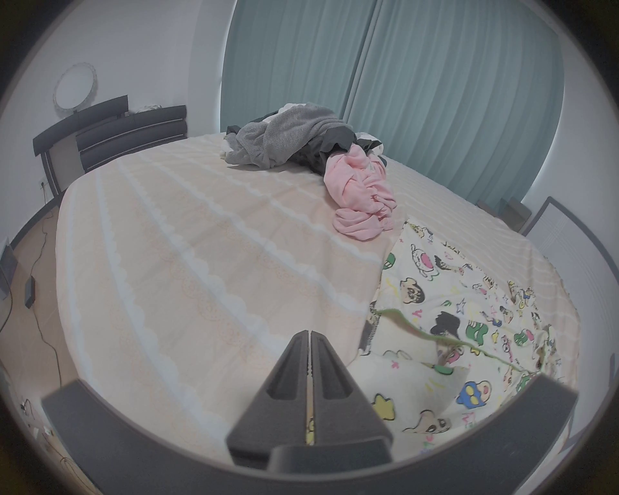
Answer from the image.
> distance the spot at pixel (213, 306) and the spot at pixel (161, 208)
Measure in inches.
About 8 inches
> If I'm looking through this camera, how far away is the spot at pixel (215, 361)? Measure in inches.
About 4 inches
> Which is further off, the spot at pixel (213, 306) or the spot at pixel (448, 213)?
The spot at pixel (448, 213)
> Along the viewing direction, how far away is the spot at pixel (407, 144)? Measure in inches.
About 42 inches
> Check: the spot at pixel (415, 310) nearer than 16 inches to camera? (yes/no)
Yes
> Distance of the spot at pixel (161, 208) from the lens? Measure in inches.
About 8 inches
> What's the camera depth reading for the spot at pixel (401, 194)? Measure in inches.
About 18 inches
